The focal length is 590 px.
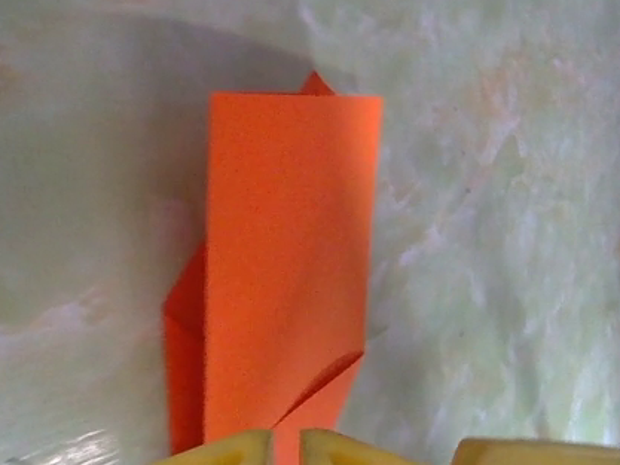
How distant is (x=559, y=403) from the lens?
421 mm

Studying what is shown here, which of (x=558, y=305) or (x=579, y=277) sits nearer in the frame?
(x=558, y=305)

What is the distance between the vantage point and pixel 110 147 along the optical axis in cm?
14.6

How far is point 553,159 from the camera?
1.260 feet

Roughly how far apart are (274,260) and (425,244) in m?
0.116

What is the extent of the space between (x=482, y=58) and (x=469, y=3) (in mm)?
28

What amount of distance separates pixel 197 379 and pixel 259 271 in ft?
0.124

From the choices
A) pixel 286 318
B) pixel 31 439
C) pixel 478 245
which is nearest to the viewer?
pixel 31 439

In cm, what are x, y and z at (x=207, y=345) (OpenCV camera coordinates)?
(-2.7, 3.0, 15.3)

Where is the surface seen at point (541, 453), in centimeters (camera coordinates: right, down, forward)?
(5.6, 5.4, 14.4)

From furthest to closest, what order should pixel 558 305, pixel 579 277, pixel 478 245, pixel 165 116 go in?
pixel 579 277
pixel 558 305
pixel 478 245
pixel 165 116

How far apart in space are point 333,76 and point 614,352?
1.450 ft

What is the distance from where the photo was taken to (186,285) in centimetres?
16.5

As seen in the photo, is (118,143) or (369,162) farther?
(369,162)

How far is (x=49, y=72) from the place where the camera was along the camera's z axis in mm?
133

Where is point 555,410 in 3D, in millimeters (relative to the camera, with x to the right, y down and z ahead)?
(171, 125, 414)

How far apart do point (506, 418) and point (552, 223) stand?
0.129 m

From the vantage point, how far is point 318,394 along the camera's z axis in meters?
0.205

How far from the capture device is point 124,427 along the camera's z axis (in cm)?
15.3

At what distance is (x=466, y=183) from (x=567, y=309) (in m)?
0.183

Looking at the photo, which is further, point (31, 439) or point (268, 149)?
point (268, 149)

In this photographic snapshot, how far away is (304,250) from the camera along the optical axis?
0.183m

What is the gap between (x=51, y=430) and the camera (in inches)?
5.41
